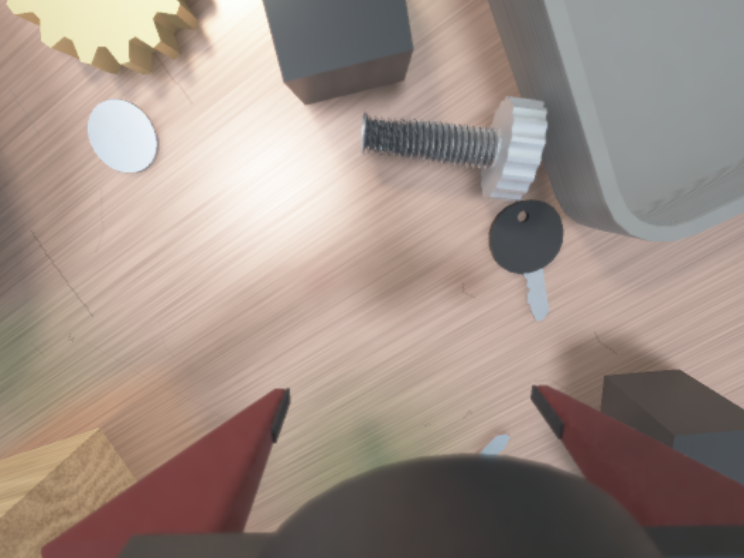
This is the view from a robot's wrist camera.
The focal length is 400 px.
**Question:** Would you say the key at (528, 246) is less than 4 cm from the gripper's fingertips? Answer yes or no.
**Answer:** no

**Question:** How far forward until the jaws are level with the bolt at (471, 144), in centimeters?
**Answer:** Something like 3.4 cm.

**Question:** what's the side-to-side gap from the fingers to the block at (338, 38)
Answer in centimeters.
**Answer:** About 1.8 cm left, I think.

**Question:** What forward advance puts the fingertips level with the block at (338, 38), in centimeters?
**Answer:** Roughly 2.0 cm.

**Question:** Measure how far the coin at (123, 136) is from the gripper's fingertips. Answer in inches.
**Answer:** It's 4.9 in.

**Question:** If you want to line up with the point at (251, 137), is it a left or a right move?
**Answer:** I'm going with left.

